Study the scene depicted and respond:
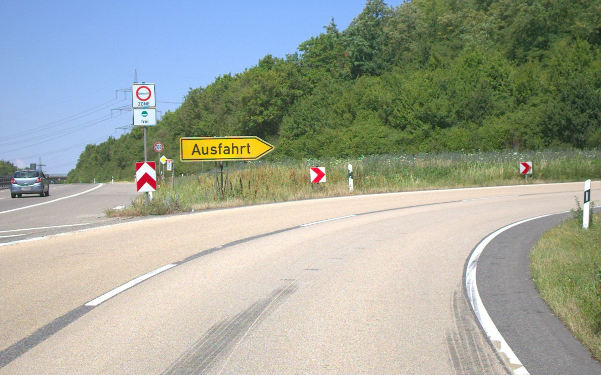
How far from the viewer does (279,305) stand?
1065 centimetres

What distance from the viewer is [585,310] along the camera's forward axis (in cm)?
1072

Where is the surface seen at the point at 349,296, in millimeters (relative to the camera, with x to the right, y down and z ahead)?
(552, 1205, 11564)

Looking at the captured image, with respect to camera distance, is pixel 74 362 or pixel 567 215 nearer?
pixel 74 362

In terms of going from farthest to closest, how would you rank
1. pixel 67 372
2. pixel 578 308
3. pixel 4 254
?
pixel 4 254 > pixel 578 308 > pixel 67 372

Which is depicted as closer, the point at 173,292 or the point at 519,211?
the point at 173,292

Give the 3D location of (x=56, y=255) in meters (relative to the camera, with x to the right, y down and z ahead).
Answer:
(-3.52, 1.04, 15.62)

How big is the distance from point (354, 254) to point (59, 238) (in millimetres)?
5458

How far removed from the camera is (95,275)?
13172mm

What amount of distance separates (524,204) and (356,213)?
6.52 metres

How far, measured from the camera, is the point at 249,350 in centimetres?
836

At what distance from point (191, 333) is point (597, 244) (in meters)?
11.3

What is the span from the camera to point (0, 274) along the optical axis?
43.5 ft

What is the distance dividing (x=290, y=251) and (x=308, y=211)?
372 inches

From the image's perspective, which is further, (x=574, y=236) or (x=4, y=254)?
(x=574, y=236)

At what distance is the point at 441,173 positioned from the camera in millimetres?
45286

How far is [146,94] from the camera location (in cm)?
2713

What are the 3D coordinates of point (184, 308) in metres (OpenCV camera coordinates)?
(-1.11, 1.21, 10.43)

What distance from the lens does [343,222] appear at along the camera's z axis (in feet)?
72.0

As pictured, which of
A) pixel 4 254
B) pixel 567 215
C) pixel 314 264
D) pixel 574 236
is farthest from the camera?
pixel 567 215

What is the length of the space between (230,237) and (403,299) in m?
7.60

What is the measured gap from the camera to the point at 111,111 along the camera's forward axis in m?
27.0

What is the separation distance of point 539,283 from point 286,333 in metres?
5.04
